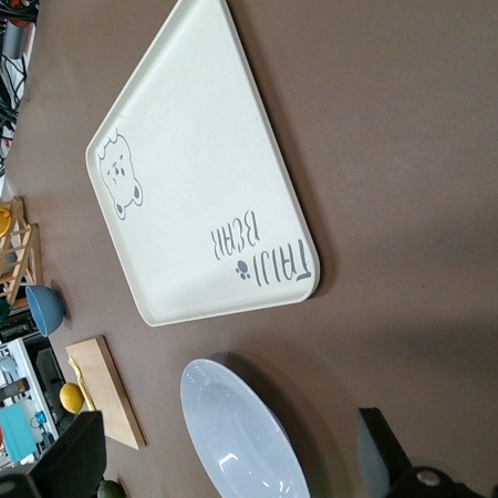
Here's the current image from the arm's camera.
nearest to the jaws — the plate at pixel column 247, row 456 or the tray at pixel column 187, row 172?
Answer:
tray
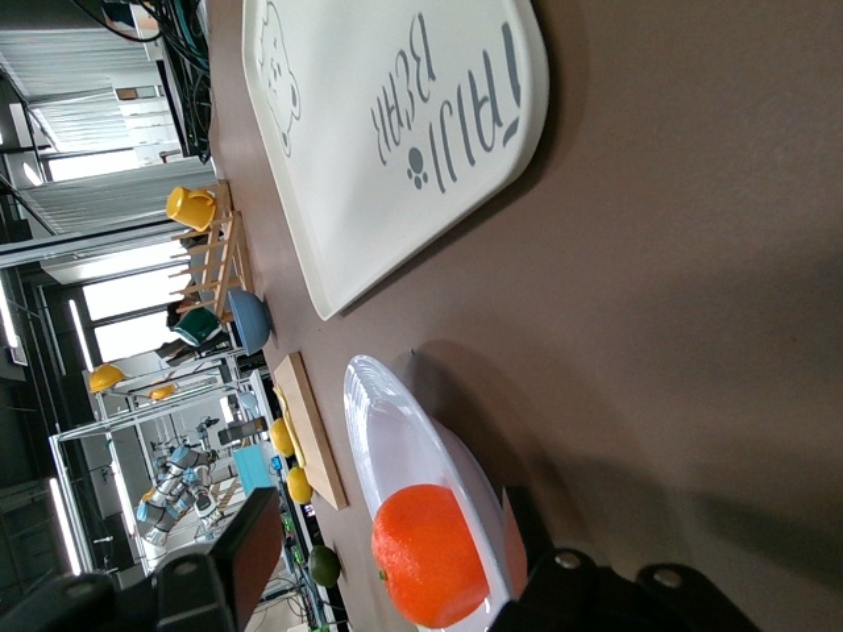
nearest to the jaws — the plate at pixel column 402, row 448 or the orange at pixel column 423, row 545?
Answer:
orange
